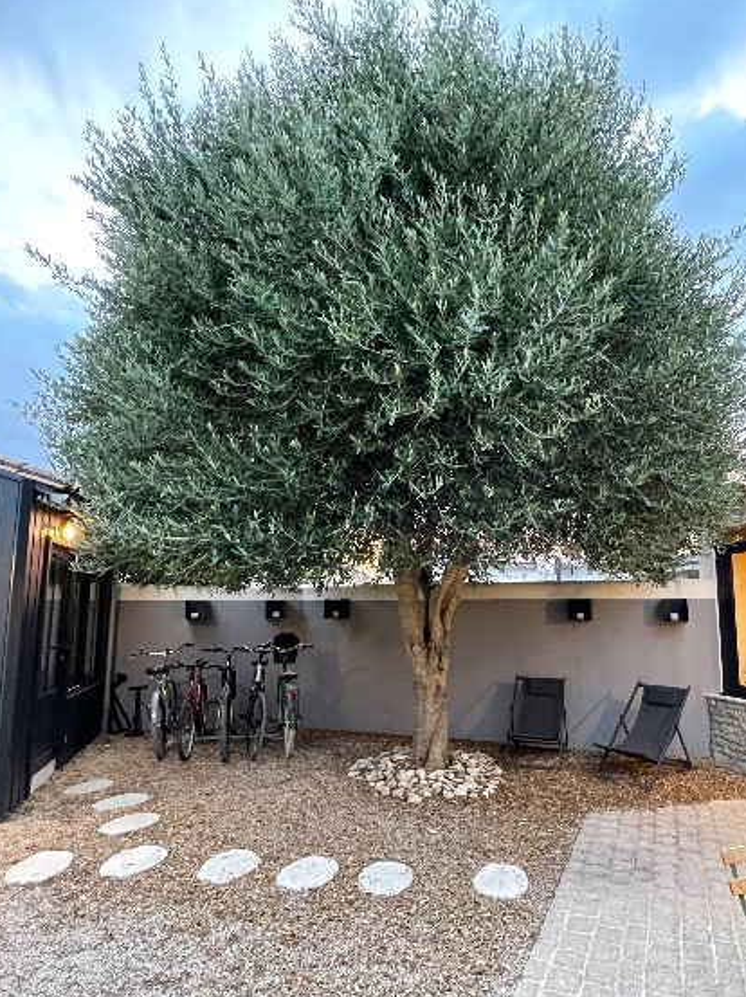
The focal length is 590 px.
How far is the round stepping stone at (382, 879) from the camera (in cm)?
394.3
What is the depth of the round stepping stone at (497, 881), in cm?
391.0
